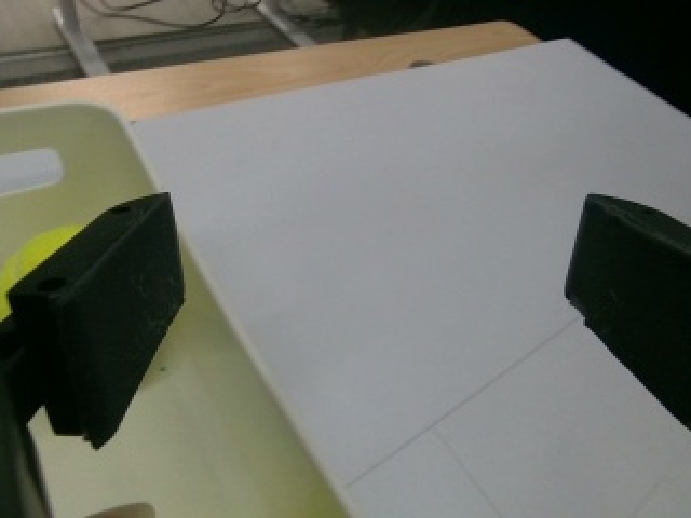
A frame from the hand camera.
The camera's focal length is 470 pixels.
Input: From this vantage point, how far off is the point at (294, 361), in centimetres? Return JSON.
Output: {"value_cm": 25.1}
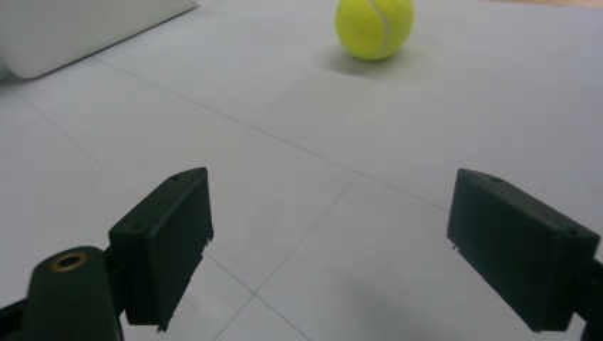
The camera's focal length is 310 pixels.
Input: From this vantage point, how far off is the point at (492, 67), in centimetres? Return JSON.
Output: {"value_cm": 25.1}
